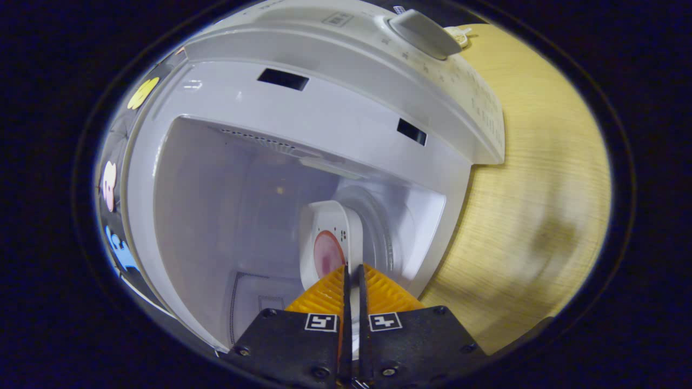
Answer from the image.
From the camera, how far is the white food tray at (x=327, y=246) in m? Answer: 0.18
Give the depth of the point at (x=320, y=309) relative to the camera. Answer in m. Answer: 0.07
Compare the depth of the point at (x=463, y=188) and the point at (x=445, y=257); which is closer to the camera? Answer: point at (x=463, y=188)
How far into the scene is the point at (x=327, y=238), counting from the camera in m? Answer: 0.19
